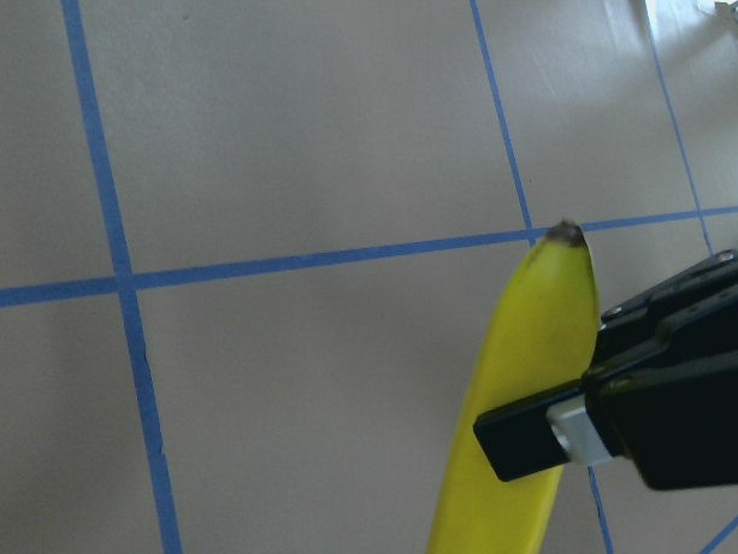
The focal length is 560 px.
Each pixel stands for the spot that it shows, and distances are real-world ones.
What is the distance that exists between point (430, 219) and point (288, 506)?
262mm

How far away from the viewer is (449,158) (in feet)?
1.725

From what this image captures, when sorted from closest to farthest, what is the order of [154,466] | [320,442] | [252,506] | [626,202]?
[154,466] → [252,506] → [320,442] → [626,202]

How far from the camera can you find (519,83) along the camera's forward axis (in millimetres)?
615

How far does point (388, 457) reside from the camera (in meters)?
0.421

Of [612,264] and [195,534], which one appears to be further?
[612,264]

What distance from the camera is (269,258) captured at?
398mm

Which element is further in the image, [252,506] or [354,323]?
[354,323]

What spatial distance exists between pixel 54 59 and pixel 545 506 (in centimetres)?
36.3

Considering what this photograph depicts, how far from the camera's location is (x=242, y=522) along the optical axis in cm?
35.0

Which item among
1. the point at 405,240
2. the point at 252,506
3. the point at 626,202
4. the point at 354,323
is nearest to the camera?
the point at 252,506

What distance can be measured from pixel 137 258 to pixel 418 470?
10.16 inches

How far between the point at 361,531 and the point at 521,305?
0.899 feet

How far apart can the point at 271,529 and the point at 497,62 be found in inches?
19.80

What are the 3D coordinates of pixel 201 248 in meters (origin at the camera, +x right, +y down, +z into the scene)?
(-0.110, -0.019, 0.371)

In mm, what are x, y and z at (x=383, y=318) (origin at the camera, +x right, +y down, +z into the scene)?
(12, 33, 444)

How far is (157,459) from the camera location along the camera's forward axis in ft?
1.081

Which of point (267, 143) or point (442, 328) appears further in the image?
point (442, 328)

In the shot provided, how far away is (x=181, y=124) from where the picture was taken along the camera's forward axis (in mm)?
380

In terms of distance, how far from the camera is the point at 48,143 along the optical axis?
0.331 metres

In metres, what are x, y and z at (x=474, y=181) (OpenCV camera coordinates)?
(0.102, -0.092, 0.539)

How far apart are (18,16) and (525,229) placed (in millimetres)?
450

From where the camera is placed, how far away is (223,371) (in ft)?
1.189
